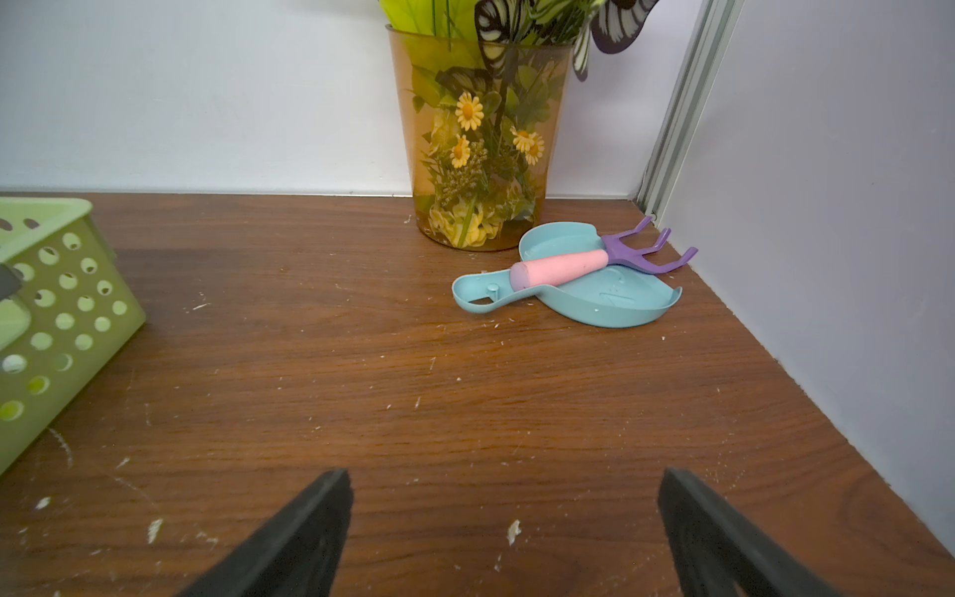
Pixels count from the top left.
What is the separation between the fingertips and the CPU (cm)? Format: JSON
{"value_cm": null}
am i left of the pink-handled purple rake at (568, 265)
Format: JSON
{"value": true}
